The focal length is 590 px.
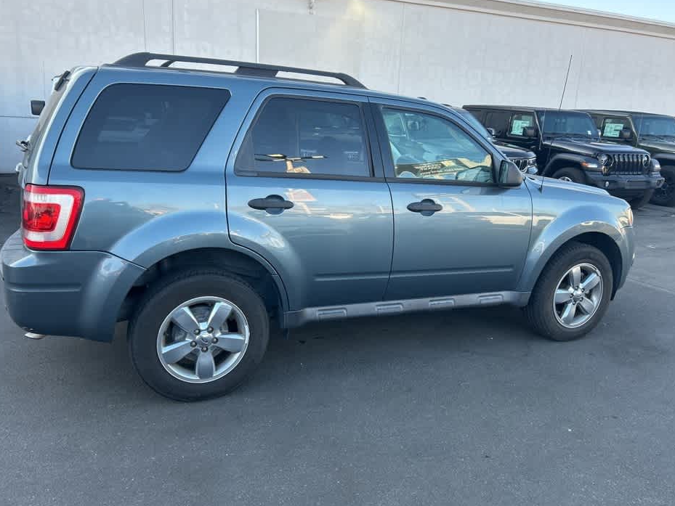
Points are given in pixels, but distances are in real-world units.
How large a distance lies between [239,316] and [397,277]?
1.10 m

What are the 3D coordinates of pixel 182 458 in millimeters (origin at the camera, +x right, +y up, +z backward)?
(-789, -1044, -2973)

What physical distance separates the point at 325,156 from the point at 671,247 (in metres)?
6.71

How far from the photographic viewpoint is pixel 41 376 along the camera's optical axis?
3740 millimetres

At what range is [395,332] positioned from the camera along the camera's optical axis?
476 centimetres

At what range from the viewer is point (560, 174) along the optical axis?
10794 mm

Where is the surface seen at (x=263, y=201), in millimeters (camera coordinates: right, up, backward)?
(-433, 301, -3445)

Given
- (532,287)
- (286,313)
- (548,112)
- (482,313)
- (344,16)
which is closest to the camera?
(286,313)

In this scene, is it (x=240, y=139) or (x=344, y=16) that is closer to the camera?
(x=240, y=139)

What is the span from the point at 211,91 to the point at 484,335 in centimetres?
285

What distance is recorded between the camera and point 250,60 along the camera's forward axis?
13196 millimetres

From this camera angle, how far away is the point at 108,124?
3212 millimetres

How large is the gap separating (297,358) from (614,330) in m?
2.77

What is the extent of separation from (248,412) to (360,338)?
138 cm

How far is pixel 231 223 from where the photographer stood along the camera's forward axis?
3383 millimetres

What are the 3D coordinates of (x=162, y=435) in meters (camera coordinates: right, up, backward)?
(-0.95, -0.99, -3.16)

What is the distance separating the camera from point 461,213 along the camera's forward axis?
4041 millimetres

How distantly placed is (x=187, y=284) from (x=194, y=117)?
968 mm

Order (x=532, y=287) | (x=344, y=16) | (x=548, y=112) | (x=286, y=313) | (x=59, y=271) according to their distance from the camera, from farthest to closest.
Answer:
(x=344, y=16), (x=548, y=112), (x=532, y=287), (x=286, y=313), (x=59, y=271)

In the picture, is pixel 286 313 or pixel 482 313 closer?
pixel 286 313

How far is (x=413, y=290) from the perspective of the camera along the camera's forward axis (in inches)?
160

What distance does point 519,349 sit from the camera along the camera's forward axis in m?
4.53

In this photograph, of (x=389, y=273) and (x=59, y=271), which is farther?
(x=389, y=273)
